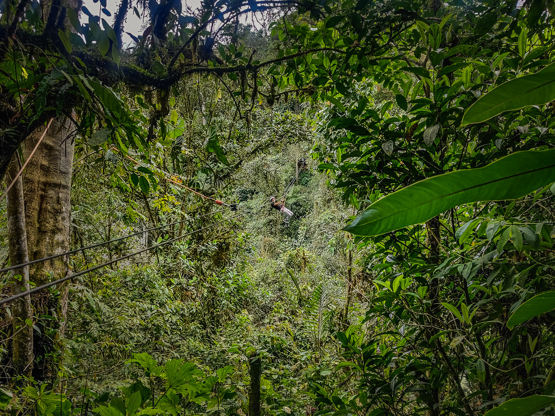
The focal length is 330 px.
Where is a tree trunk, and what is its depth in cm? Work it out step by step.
Location: (50, 237)
Edges: (48, 377), (57, 120)
Apparent size = sqrt((57 - 48)**2 + (377 - 120)**2) = 257 px
Real size ~ 340.0 cm
Distance = focal length * real size / apparent size = 330 * 340.0 / 257 = 436.6 cm
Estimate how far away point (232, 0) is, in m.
3.185
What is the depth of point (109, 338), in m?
5.148
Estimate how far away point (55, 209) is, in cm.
444.9
